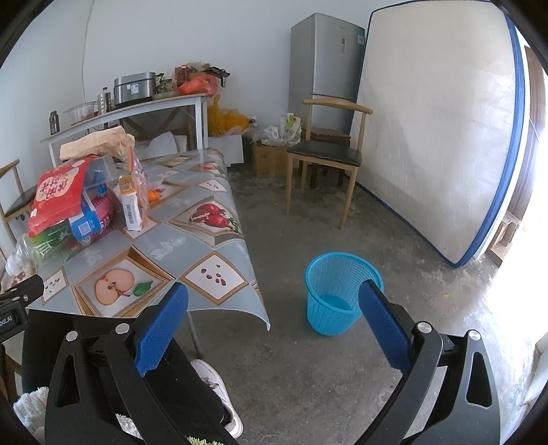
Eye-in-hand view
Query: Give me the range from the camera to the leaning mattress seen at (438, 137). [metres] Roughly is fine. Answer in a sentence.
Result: The z-distance from the camera to the leaning mattress seen at (438, 137) is 0.90 metres.
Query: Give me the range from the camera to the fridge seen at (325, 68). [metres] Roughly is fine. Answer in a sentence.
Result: The z-distance from the camera to the fridge seen at (325, 68) is 1.49 metres.
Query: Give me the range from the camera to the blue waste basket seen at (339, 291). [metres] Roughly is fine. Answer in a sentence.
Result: The z-distance from the camera to the blue waste basket seen at (339, 291) is 0.75 metres.
